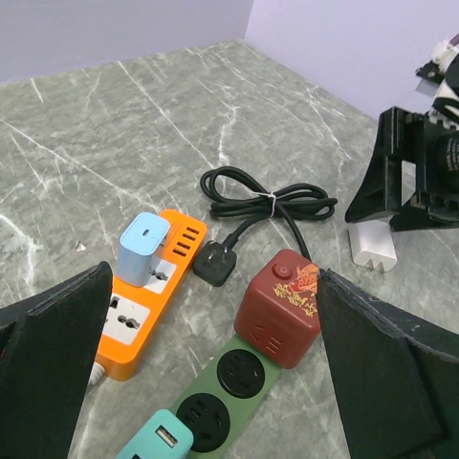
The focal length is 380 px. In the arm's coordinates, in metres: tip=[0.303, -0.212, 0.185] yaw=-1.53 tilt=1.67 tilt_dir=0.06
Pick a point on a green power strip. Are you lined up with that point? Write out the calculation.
Green power strip: at (242, 408)
Where the gripper would land if lowered vertically: (169, 408)
Gap right in the image ≈ 0.051 m
Gap up in the image ≈ 0.005 m
Image right, in the arm's axes = (cos(yaw), sin(yaw)) = (cos(-1.53), sin(-1.53)) = (0.041, -0.999)
Image up, in the arm's axes = (-sin(yaw), cos(yaw)) = (0.999, 0.041)
Move = gap right × image right + gap up × image up = 0.051 × (0.041, -0.999) + 0.005 × (0.999, 0.041) = (0.007, -0.051) m
Goal = tip + move = (0.303, -0.212) + (0.007, -0.051) = (0.310, -0.263) m
Distance to move = √(0.007² + (-0.051)²) = 0.051 m
Lined up (within 0.02 m)? 0.051 ≥ 0.02, so no
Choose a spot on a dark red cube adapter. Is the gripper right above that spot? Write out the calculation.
Dark red cube adapter: at (276, 319)
Where the gripper would land if lowered vertically: (169, 408)
Gap right in the image ≈ 0.061 m
Gap up in the image ≈ 0.045 m
Image right, in the arm's axes = (cos(yaw), sin(yaw)) = (cos(-1.53), sin(-1.53)) = (0.041, -0.999)
Image up, in the arm's axes = (-sin(yaw), cos(yaw)) = (0.999, 0.041)
Move = gap right × image right + gap up × image up = 0.061 × (0.041, -0.999) + 0.045 × (0.999, 0.041) = (0.047, -0.059) m
Goal = tip + move = (0.303, -0.212) + (0.047, -0.059) = (0.350, -0.271) m
Distance to move = √(0.047² + (-0.059)²) = 0.075 m
Lined up (within 0.02 m)? 0.075 ≥ 0.02, so no
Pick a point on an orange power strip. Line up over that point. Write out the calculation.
Orange power strip: at (119, 353)
Where the gripper would land if lowered vertically: (169, 408)
Gap right in the image ≈ -0.040 m
Gap up in the image ≈ 0.032 m
Image right, in the arm's axes = (cos(yaw), sin(yaw)) = (cos(-1.53), sin(-1.53)) = (0.041, -0.999)
Image up, in the arm's axes = (-sin(yaw), cos(yaw)) = (0.999, 0.041)
Move = gap right × image right + gap up × image up = -0.040 × (0.041, -0.999) + 0.032 × (0.999, 0.041) = (0.030, 0.041) m
Goal = tip + move = (0.303, -0.212) + (0.030, 0.041) = (0.333, -0.171) m
Distance to move = √(0.030² + 0.041²) = 0.051 m
Lined up to begin with (within 0.02 m)? 0.051 ≥ 0.02, so no
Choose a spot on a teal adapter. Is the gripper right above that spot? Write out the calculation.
Teal adapter: at (163, 439)
Where the gripper would land if lowered vertically: (169, 408)
Gap right in the image ≈ -0.003 m
Gap up in the image ≈ -0.033 m
Image right, in the arm's axes = (cos(yaw), sin(yaw)) = (cos(-1.53), sin(-1.53)) = (0.041, -0.999)
Image up, in the arm's axes = (-sin(yaw), cos(yaw)) = (0.999, 0.041)
Move = gap right × image right + gap up × image up = -0.003 × (0.041, -0.999) + (-0.033) × (0.999, 0.041) = (-0.033, 0.002) m
Goal = tip + move = (0.303, -0.212) + (-0.033, 0.002) = (0.270, -0.210) m
Distance to move = √((-0.033)² + 0.002²) = 0.033 m
Lined up (within 0.02 m)? 0.033 ≥ 0.02, so no
